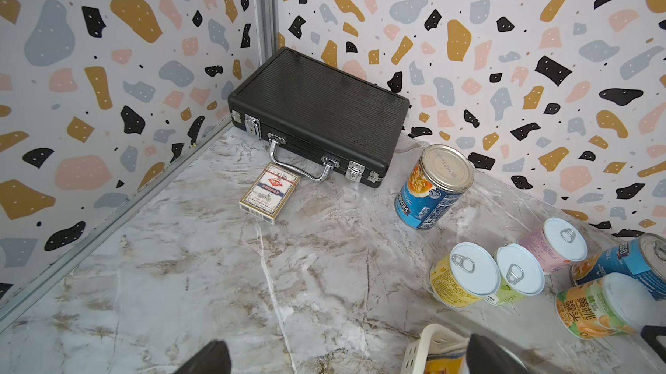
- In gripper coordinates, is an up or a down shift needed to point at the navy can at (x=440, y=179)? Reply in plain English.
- You'd move down.
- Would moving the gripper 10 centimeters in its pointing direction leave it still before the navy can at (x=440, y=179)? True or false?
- true
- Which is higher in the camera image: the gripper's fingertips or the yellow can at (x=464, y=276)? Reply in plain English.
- In the camera image, the yellow can at (x=464, y=276) appears higher than the gripper's fingertips.
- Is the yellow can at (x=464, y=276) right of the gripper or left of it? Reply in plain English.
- Right for the yellow can at (x=464, y=276).
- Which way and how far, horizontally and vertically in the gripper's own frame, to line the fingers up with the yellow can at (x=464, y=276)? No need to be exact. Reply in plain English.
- Go 16 centimeters right and 14 centimeters down.
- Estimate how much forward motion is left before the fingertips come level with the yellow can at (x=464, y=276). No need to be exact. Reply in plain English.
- 20 centimeters forward.
